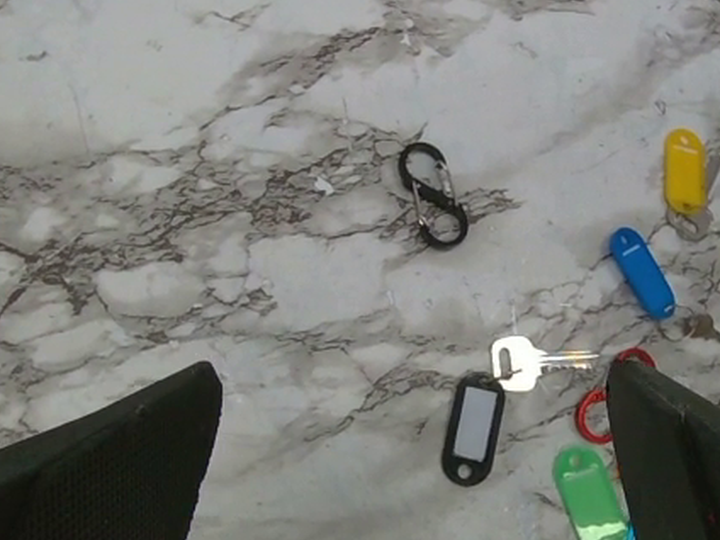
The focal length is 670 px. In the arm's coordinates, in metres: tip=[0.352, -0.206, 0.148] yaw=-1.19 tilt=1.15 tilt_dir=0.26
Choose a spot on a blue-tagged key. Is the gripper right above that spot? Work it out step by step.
Blue-tagged key: pixel (646, 277)
Spot straight below the gripper: (342, 419)
Error right in the image ≈ 0.142 m
Error up in the image ≈ 0.068 m
Image right, in the arm's axes = (cos(yaw), sin(yaw)) = (cos(-1.19), sin(-1.19)) = (0.372, -0.928)
Image up, in the arm's axes = (-sin(yaw), cos(yaw)) = (0.928, 0.372)
Move = error right × image right + error up × image up = 0.142 × (0.372, -0.928) + 0.068 × (0.928, 0.372) = (0.116, -0.106) m
Target = tip + move = (0.352, -0.206) + (0.116, -0.106) = (0.468, -0.312) m
Distance to move = √(0.116² + (-0.106)²) = 0.157 m
Lined up (within 0.02 m)? 0.157 ≥ 0.02, so no
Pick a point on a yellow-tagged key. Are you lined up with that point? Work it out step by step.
Yellow-tagged key: pixel (686, 191)
Spot straight below the gripper: (342, 419)
Error right in the image ≈ 0.169 m
Error up in the image ≈ 0.116 m
Image right, in the arm's axes = (cos(yaw), sin(yaw)) = (cos(-1.19), sin(-1.19)) = (0.372, -0.928)
Image up, in the arm's axes = (-sin(yaw), cos(yaw)) = (0.928, 0.372)
Move = error right × image right + error up × image up = 0.169 × (0.372, -0.928) + 0.116 × (0.928, 0.372) = (0.171, -0.114) m
Target = tip + move = (0.352, -0.206) + (0.171, -0.114) = (0.523, -0.320) m
Distance to move = √(0.171² + (-0.114)²) = 0.206 m
Lined up (within 0.02 m)? 0.206 ≥ 0.02, so no
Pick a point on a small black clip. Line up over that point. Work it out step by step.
Small black clip: pixel (445, 201)
Spot straight below the gripper: (342, 419)
Error right in the image ≈ 0.042 m
Error up in the image ≈ 0.097 m
Image right, in the arm's axes = (cos(yaw), sin(yaw)) = (cos(-1.19), sin(-1.19)) = (0.372, -0.928)
Image up, in the arm's axes = (-sin(yaw), cos(yaw)) = (0.928, 0.372)
Move = error right × image right + error up × image up = 0.042 × (0.372, -0.928) + 0.097 × (0.928, 0.372) = (0.106, -0.003) m
Target = tip + move = (0.352, -0.206) + (0.106, -0.003) = (0.458, -0.209) m
Distance to move = √(0.106² + (-0.003)²) = 0.106 m
Lined up before the move (within 0.02 m)? 0.106 ≥ 0.02, so no
